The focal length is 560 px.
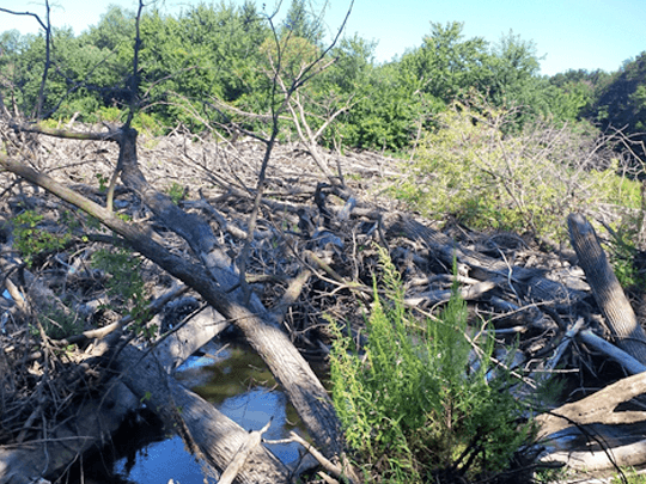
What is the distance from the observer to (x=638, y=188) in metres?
8.15

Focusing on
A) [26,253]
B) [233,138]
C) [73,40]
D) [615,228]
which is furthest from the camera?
[73,40]

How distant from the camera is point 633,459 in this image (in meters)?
3.93

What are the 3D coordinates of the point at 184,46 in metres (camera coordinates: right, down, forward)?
(-5.19, -7.37, 20.40)

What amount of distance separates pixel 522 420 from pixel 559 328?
3388 mm

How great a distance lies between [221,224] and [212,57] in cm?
1336

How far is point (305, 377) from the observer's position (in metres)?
3.98

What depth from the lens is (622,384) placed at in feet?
14.0

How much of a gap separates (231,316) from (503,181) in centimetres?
516

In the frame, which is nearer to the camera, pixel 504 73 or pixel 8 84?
pixel 8 84

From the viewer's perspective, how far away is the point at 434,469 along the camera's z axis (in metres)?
2.69

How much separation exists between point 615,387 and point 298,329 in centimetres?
397

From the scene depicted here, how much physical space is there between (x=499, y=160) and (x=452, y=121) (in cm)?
154

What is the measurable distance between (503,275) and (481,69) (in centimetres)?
1164

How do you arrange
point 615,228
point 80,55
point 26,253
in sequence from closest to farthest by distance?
point 26,253 → point 615,228 → point 80,55

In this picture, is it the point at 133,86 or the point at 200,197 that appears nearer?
the point at 133,86

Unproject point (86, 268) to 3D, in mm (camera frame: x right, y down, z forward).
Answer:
(-3014, 334, 6981)

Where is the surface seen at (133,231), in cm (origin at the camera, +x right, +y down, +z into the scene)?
(-133, -8, 385)

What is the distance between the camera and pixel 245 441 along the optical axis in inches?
150

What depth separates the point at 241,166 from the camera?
1016 cm

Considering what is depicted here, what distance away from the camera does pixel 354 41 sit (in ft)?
54.7

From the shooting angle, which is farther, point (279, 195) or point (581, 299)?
point (279, 195)

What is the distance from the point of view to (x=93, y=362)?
509 cm
